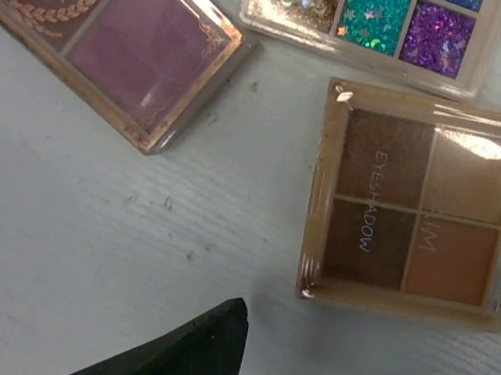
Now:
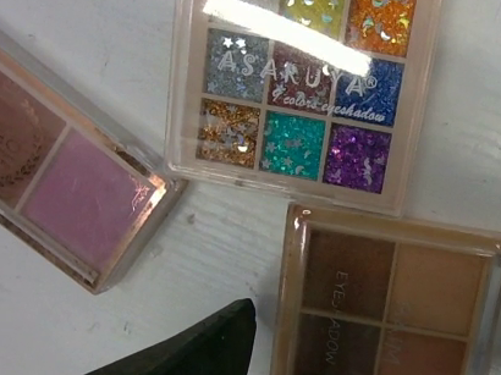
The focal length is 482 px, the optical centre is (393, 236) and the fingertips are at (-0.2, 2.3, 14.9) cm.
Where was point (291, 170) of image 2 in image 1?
[367, 42]
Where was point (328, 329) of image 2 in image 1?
[363, 214]
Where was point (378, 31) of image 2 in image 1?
out of view
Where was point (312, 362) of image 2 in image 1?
[344, 250]
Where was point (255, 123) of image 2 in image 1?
out of view
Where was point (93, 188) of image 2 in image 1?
[155, 35]
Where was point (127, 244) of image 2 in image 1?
[189, 100]
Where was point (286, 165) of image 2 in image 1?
[362, 36]
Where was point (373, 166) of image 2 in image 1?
[452, 50]
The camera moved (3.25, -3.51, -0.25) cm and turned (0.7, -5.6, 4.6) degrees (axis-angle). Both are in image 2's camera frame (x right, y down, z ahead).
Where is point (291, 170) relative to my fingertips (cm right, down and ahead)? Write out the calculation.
Match in image 1: (367, 42)
Lens distortion: small
Without the rotation = (367, 42) rotated by (-0.7, 5.6, -4.6) degrees = (399, 50)
Parallax in y = 50 - 170 = -120 px
Pixels from centre = 50 - 236 = -186 px
Depth = (focal length × move down - pixels from centre × move ahead) / parallax = (482 × (-3.51) - (-186) × (-0.25)) / (-120) = (-1691.82 - 46.5) / (-120) = -1738.32 / (-120) = 14.5 cm
Right of the camera = (x - centre x) × depth / focal length = (291 - 393) × 14.5 / 482 = -3.1 cm
Down from the camera = (y - centre y) × depth / focal length = (170 - 236) × 14.5 / 482 = -2.0 cm
From the fingertips = (right, down, depth) - fingertips = (-3.1, -2.0, 14.5) - (-0.2, 2.3, 14.9) = (-2.9, -4.3, -0.4) cm
Between the fingers? no
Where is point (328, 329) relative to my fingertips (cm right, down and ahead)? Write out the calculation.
Match in image 1: (363, 214)
Lens distortion: small
Without the rotation = (363, 214) rotated by (-0.7, 5.6, -4.6) degrees = (409, 221)
Parallax in y = 221 - 329 = -108 px
Pixels from centre = 221 - 236 = -15 px
Depth = (focal length × move down - pixels from centre × move ahead) / parallax = (482 × (-3.51) - (-15) × (-0.25)) / (-108) = (-1691.82 - 3.75) / (-108) = -1695.57 / (-108) = 15.7 cm
Right of the camera = (x - centre x) × depth / focal length = (328 - 393) × 15.7 / 482 = -2.1 cm
Down from the camera = (y - centre y) × depth / focal length = (329 - 236) × 15.7 / 482 = 3.0 cm
From the fingertips = (right, down, depth) - fingertips = (-2.1, 3.0, 15.7) - (-0.2, 2.3, 14.9) = (-1.9, 0.7, 0.8) cm
Between the fingers? yes
